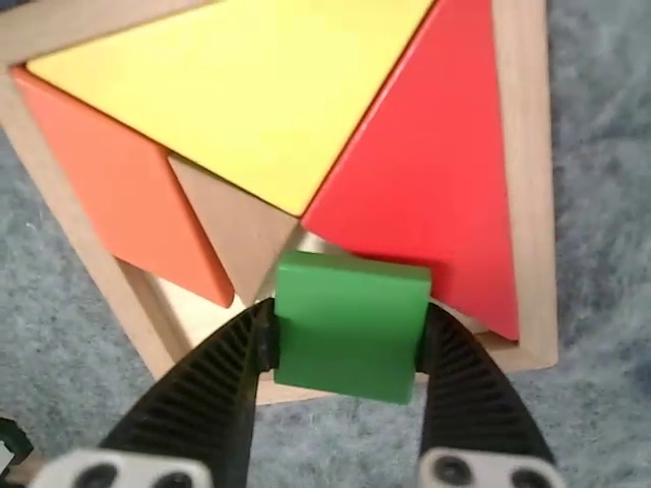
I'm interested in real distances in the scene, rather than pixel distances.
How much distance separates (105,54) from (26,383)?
0.429 feet

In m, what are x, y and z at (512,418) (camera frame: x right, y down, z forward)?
(0.036, 0.033, 0.086)

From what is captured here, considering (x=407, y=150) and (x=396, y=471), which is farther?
(x=396, y=471)

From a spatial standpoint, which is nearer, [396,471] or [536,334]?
[536,334]

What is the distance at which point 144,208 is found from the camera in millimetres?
120

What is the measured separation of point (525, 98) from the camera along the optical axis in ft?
0.339

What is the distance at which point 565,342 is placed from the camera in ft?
0.481

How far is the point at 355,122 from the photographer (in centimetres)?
10.7

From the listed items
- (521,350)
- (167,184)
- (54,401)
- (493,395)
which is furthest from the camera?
(54,401)

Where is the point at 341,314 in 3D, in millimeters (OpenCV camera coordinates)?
(5, 19, 114)

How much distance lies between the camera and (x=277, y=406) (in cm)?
16.9

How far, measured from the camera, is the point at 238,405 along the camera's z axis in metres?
0.091

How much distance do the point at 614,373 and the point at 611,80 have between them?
9.7 cm

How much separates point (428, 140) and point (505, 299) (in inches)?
2.04

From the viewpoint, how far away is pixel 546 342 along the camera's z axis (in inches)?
5.36

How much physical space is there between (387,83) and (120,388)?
0.463ft

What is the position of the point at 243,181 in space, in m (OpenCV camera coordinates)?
(-0.019, -0.014, 0.115)

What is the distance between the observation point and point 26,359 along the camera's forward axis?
164 millimetres

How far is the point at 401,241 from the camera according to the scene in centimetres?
12.2

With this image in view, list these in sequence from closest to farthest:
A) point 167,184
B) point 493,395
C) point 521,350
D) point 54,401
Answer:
point 493,395 < point 167,184 < point 521,350 < point 54,401

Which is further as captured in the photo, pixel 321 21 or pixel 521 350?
pixel 521 350

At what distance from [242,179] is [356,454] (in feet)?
0.404

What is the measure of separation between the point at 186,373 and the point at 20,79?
77 millimetres
